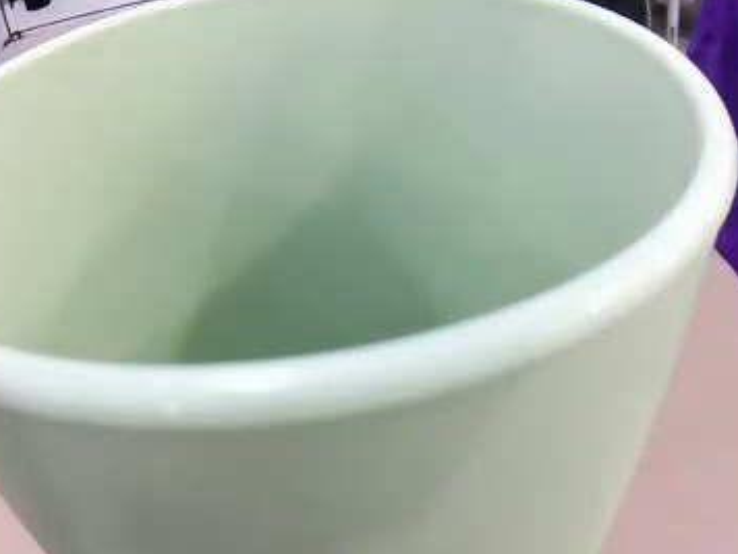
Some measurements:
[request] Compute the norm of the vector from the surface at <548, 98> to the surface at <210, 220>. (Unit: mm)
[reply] 55 mm
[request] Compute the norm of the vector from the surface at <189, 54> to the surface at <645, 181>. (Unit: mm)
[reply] 66 mm
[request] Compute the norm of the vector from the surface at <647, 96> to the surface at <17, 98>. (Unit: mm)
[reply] 77 mm
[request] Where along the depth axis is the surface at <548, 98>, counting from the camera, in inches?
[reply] 3.8 in
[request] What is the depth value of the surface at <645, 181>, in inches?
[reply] 3.3 in
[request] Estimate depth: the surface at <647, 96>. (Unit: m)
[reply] 0.080 m
